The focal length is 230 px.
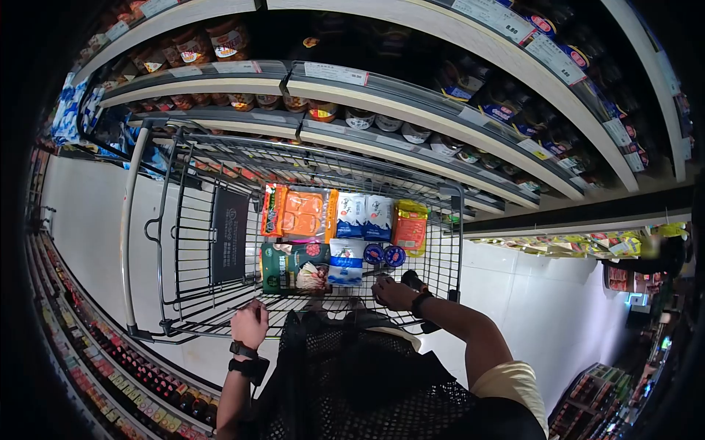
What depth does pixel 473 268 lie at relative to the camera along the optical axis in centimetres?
128.9

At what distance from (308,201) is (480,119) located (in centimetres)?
60.0

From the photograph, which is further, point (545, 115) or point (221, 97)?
point (221, 97)

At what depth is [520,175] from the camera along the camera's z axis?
0.557 m

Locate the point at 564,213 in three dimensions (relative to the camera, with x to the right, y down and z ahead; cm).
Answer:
(64.7, -3.8, 52.7)

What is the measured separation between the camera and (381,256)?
68.6cm

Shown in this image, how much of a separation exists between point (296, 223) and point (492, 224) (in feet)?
2.804

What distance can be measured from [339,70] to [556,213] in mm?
750

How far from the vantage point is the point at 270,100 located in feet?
1.475

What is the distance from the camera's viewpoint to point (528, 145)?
14.15 inches

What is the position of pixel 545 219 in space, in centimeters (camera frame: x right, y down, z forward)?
(61.4, -2.0, 60.0)

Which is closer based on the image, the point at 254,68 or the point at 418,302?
the point at 254,68

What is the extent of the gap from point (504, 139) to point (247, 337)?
25.54 inches

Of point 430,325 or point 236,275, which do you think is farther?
point 236,275

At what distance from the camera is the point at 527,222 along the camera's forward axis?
68.6 centimetres

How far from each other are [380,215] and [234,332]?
58.4 cm

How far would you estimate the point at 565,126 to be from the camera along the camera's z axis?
10.60 inches

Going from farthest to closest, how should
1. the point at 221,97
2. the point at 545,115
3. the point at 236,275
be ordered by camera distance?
the point at 236,275 > the point at 221,97 > the point at 545,115

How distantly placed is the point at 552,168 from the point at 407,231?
50.1 centimetres

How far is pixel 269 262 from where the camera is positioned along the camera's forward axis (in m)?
0.717

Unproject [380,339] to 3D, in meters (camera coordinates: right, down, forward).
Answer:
(0.026, 0.230, 0.416)

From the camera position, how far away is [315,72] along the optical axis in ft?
1.001

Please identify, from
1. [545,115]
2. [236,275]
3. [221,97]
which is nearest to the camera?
[545,115]
